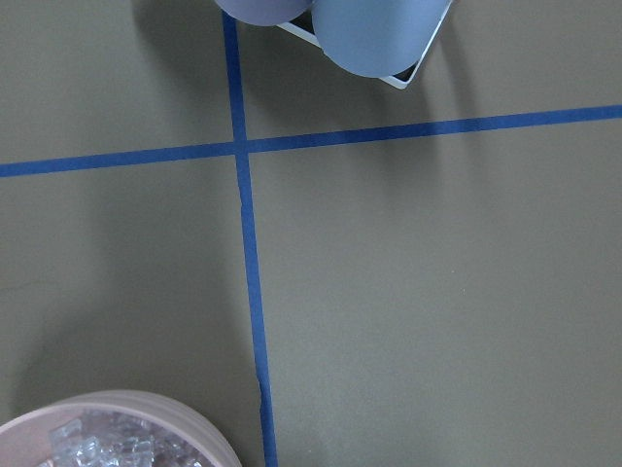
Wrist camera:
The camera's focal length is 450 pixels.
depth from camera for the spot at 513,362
35.4 centimetres.
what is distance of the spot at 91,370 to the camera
35.7 centimetres.
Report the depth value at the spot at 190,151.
34.9 centimetres.
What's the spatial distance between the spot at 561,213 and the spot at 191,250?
28.9 centimetres.
